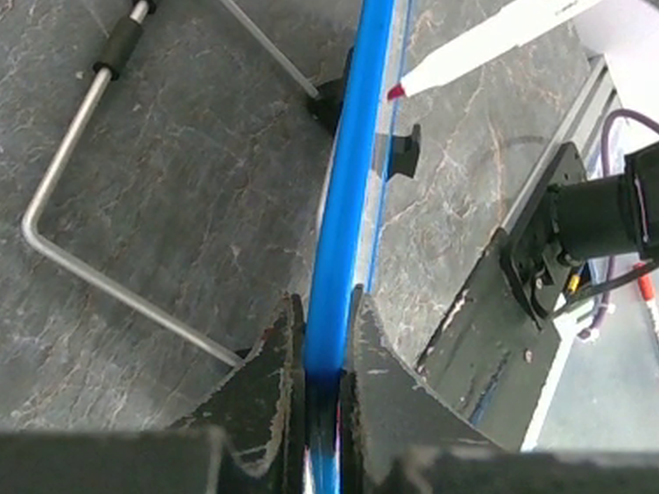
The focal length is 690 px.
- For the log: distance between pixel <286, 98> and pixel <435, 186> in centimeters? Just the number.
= 13.8
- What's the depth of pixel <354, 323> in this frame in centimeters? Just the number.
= 12.7
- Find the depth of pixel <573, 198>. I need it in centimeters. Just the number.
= 53.2
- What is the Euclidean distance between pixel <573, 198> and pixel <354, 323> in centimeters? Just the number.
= 44.9
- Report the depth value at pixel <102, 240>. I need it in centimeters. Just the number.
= 25.3
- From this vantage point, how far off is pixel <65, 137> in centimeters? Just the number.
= 24.8
